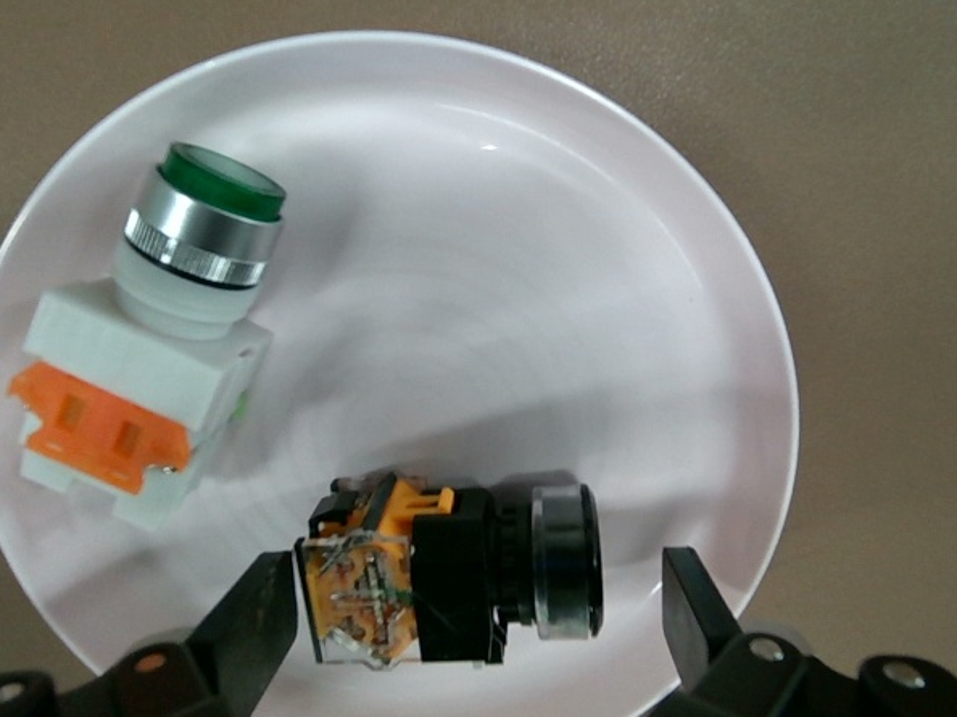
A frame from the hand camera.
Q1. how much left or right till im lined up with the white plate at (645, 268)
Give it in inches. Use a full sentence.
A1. The off-center distance of the white plate at (645, 268) from the gripper centerline is 1.6in to the right.

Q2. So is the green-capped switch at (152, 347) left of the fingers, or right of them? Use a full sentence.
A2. To line up with the green-capped switch at (152, 347), the gripper must shift left.

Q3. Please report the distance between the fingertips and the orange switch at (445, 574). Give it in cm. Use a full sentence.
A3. The orange switch at (445, 574) sits 2.8cm from the gripper's fingertips.

